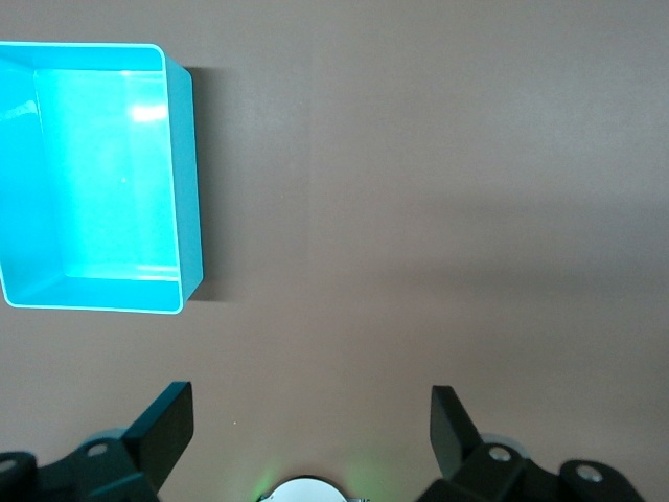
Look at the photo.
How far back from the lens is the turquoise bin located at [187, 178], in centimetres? Somewhere near 55.0 centimetres.
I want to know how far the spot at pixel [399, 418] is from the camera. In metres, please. I'd say 0.658 metres.
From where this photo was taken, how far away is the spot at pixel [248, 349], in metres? It's about 0.640 metres away.
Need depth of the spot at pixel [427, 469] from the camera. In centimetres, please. Estimated at 67.8 centimetres.
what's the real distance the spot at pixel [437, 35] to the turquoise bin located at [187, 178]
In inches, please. The distance is about 15.0 inches.
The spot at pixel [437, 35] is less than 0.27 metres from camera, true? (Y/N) N.
